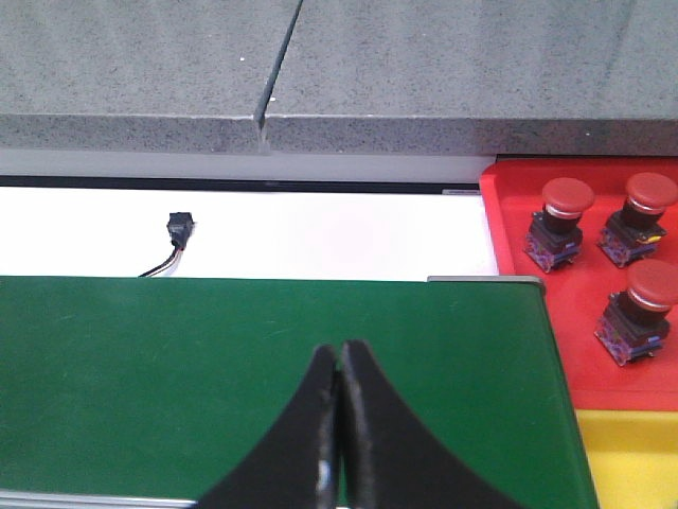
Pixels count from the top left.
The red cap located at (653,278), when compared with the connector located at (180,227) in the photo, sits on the right.
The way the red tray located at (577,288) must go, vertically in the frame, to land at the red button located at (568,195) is up.
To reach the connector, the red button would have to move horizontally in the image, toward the left.
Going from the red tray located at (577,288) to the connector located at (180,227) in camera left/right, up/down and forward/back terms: 34.3cm to the left, 5.2cm up and 5.6cm forward.
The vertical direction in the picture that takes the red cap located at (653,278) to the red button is up.
